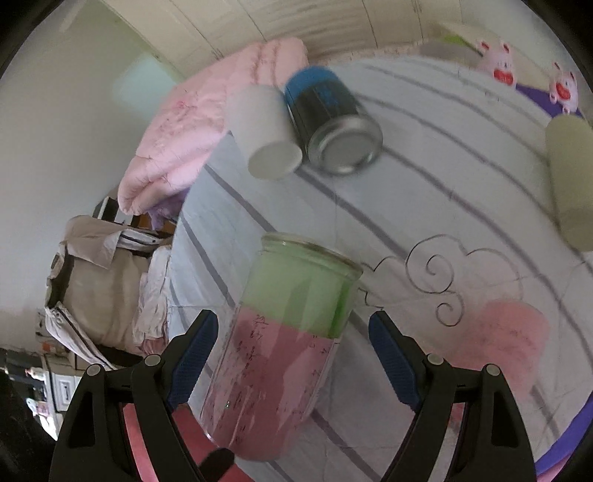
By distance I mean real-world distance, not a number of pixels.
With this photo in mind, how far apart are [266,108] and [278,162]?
5.5cm

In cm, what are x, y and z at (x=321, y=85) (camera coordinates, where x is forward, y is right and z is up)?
(15.5, 2.5, 14.4)

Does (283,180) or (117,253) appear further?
(117,253)

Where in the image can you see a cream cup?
(571, 178)

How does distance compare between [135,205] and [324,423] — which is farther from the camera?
[135,205]

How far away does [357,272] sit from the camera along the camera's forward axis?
0.400 ft

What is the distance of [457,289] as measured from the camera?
4.87 inches

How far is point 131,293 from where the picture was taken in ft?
2.07

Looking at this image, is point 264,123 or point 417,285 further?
point 264,123

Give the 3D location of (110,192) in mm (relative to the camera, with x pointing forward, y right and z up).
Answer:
(1660, -1785, 608)

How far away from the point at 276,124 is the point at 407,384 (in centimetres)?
20.3

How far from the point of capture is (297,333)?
10.5 centimetres

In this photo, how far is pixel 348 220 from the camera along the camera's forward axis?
17.3 cm

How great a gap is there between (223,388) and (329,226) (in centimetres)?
13.7

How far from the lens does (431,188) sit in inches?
5.99

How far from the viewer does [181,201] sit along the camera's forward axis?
36.62 inches

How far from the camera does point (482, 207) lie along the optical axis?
0.13m

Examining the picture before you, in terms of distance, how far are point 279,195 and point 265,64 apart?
979 mm
